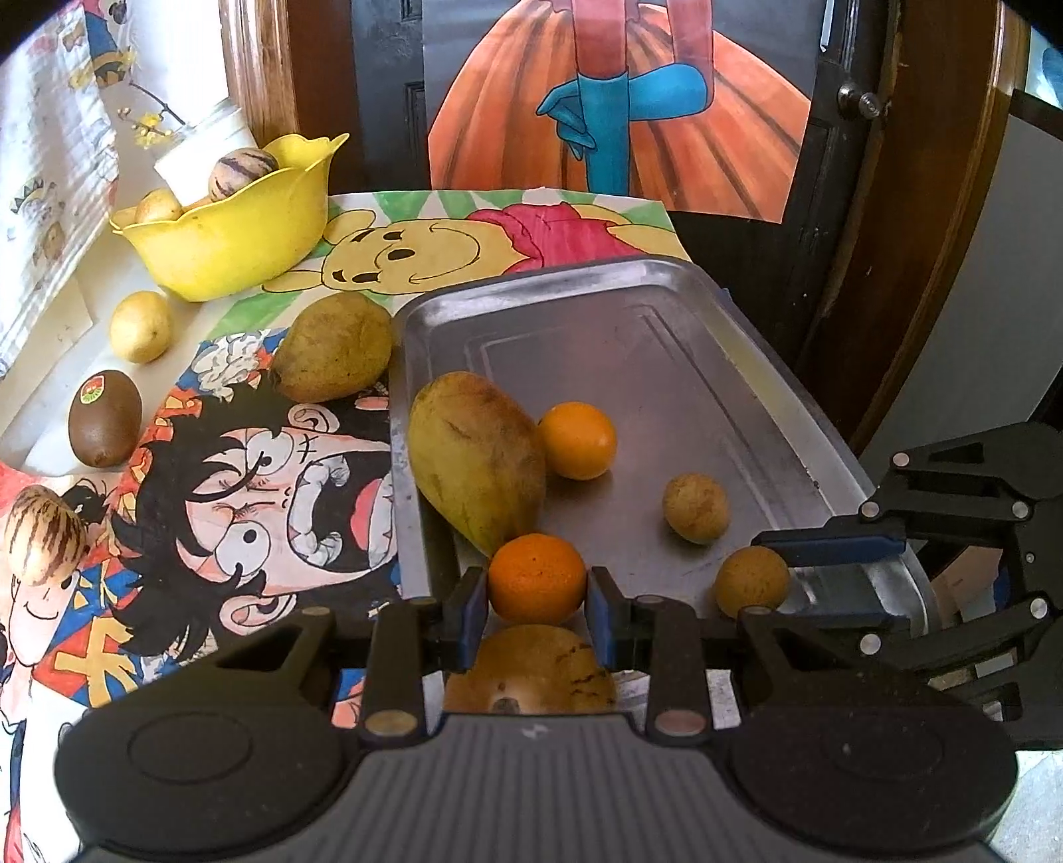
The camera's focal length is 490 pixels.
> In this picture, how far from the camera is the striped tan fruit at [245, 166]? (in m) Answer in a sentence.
Measured from the camera, the striped tan fruit at [245, 166] is 0.244 meters away.
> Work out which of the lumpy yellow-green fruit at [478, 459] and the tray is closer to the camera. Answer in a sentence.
Comparing the lumpy yellow-green fruit at [478, 459] with the tray, the nearer to the camera is the lumpy yellow-green fruit.
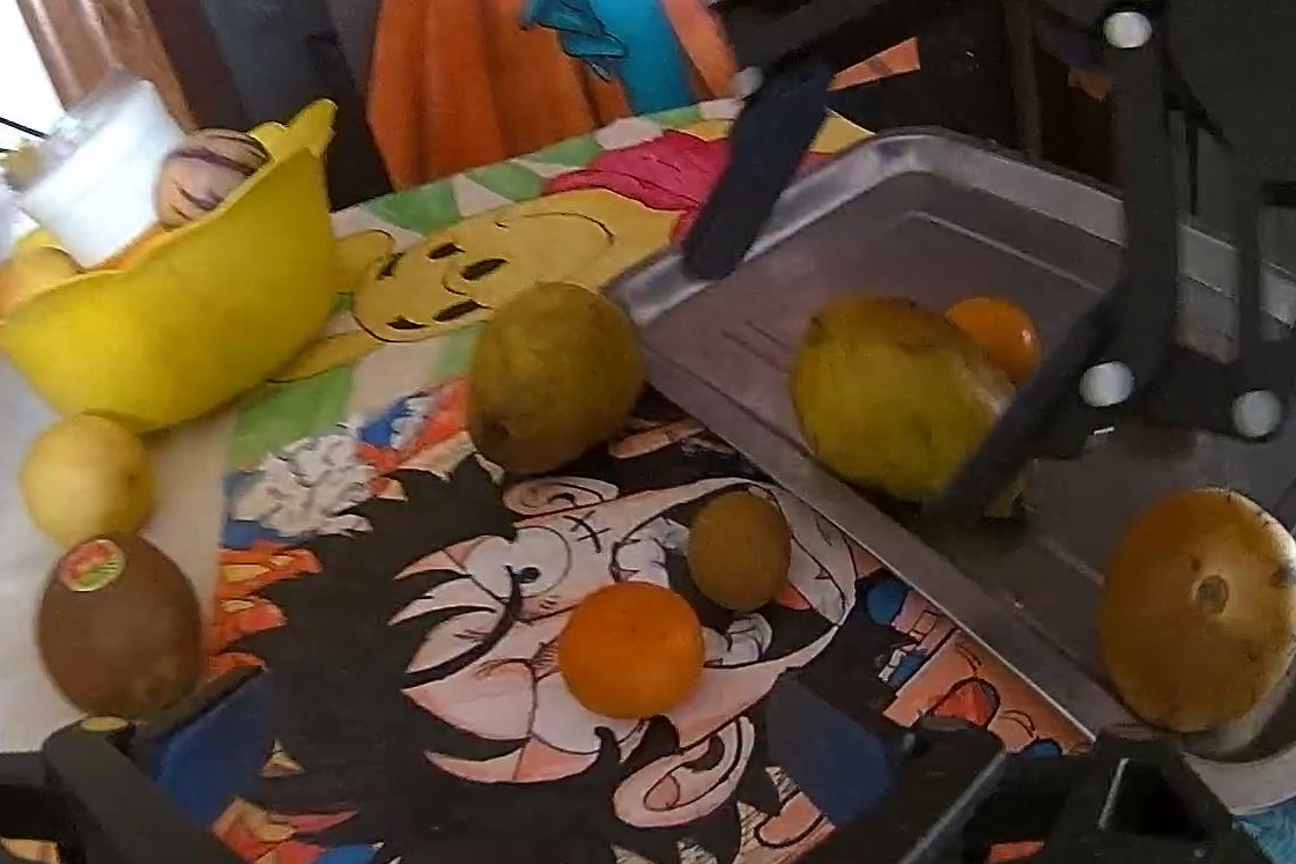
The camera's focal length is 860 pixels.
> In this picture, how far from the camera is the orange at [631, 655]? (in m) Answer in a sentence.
Measured from the camera, the orange at [631, 655] is 0.185 meters away.
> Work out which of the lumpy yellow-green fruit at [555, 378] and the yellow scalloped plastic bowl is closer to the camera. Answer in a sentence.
Comparing the lumpy yellow-green fruit at [555, 378] with the yellow scalloped plastic bowl, the nearer to the camera is the lumpy yellow-green fruit.
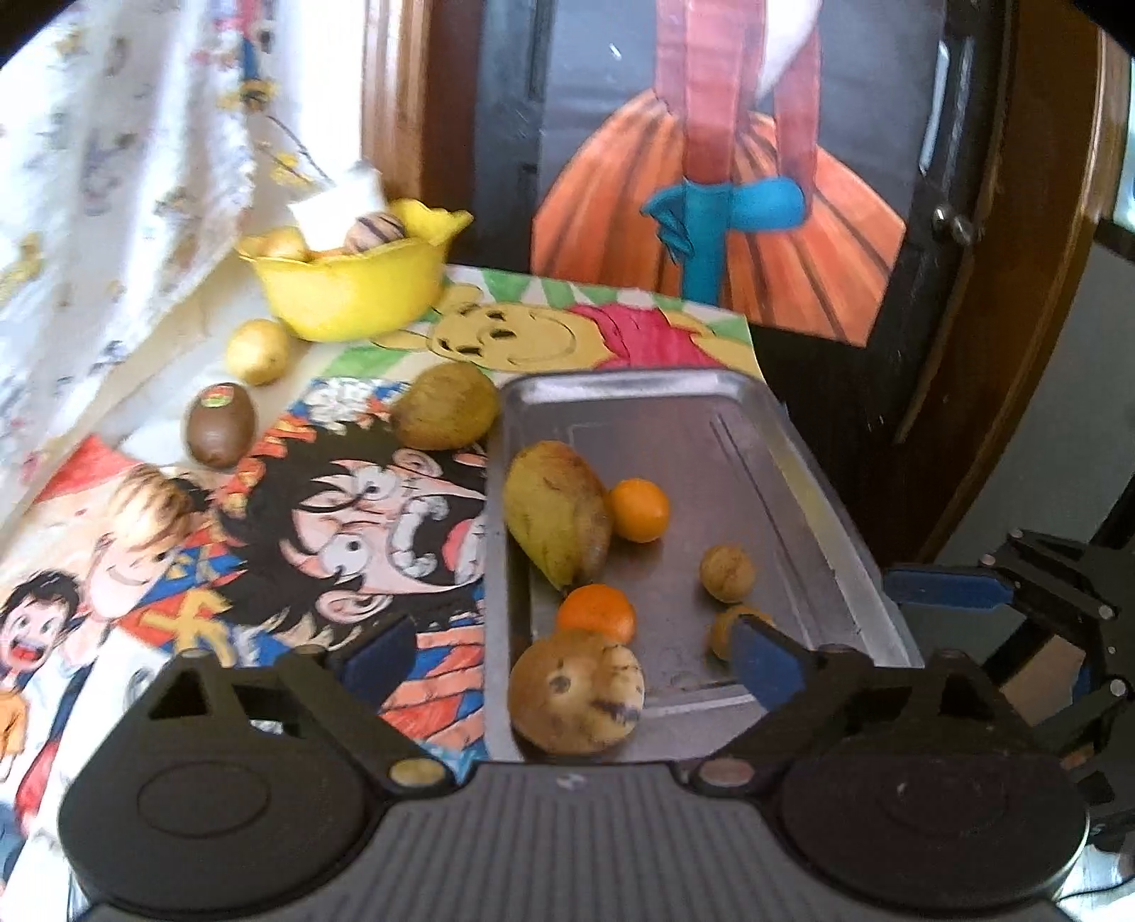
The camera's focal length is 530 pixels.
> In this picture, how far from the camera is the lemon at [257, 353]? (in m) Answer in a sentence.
Measured from the camera, the lemon at [257, 353] is 0.354 meters away.
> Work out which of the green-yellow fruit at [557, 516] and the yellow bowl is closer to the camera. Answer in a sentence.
Comparing the green-yellow fruit at [557, 516] with the yellow bowl, the nearer to the camera is the green-yellow fruit.
